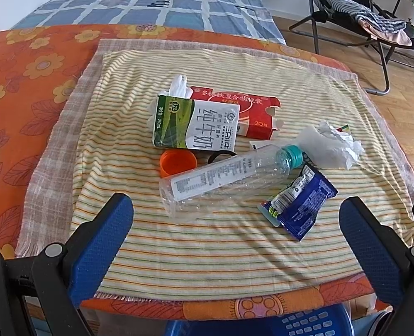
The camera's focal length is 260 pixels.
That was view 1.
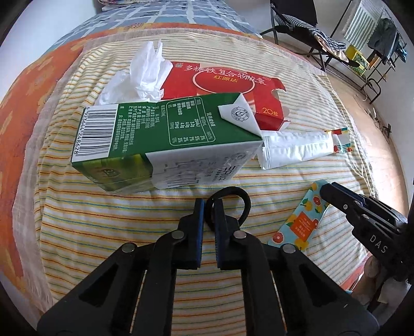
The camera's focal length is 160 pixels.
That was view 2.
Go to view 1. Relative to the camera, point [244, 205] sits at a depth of 0.315 m.
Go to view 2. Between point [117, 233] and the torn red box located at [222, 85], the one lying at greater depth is the torn red box located at [222, 85].
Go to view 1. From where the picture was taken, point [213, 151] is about 0.347 m away.
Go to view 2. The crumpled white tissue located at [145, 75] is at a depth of 0.100 m.
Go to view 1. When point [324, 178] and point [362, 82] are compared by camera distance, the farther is point [362, 82].
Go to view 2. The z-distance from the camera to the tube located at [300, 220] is 0.130 m.
